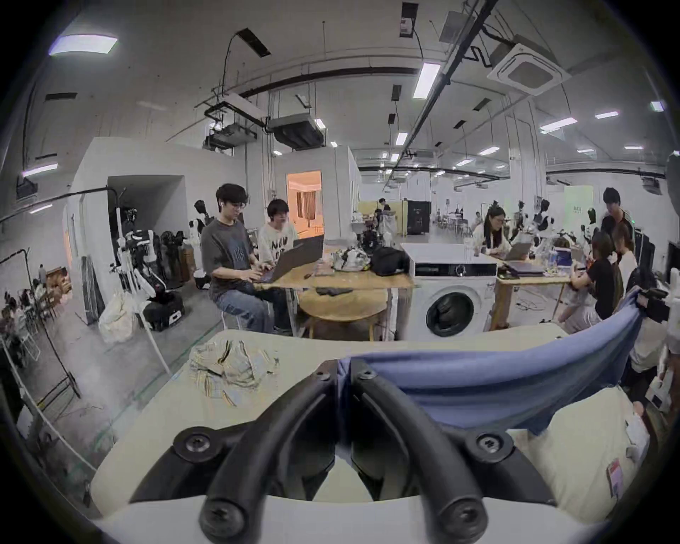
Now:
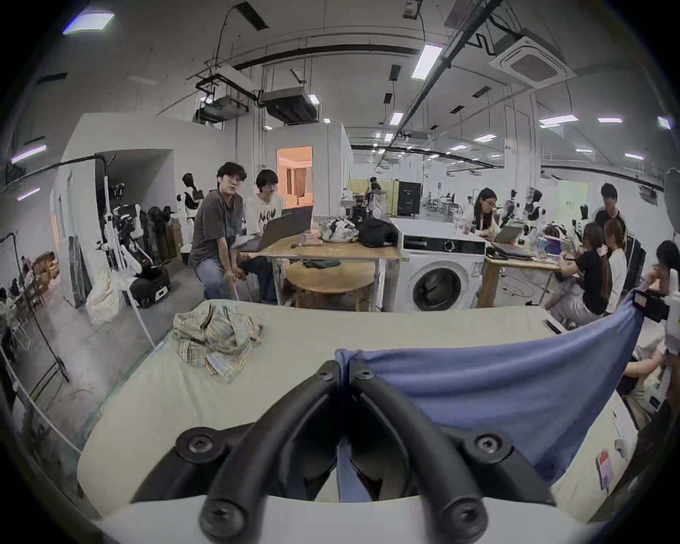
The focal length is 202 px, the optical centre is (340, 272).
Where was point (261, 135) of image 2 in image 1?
[270, 161]
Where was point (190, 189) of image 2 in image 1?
[202, 216]
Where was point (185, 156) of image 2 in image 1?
[196, 182]
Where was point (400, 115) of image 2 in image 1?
[404, 135]
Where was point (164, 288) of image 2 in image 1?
[177, 312]
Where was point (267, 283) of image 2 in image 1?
[281, 312]
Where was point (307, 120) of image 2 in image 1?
[314, 145]
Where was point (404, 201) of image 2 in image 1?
[413, 220]
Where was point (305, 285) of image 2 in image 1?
[318, 314]
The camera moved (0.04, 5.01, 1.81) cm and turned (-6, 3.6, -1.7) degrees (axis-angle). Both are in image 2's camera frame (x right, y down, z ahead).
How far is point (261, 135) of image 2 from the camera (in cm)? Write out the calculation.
Match in image 1: (270, 161)
Lens distortion: too large to triangulate
Estimated depth ≈ 468.6 cm
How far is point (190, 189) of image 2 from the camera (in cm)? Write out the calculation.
Match in image 1: (202, 216)
Lens distortion: too large to triangulate
Estimated depth ≈ 248.3 cm
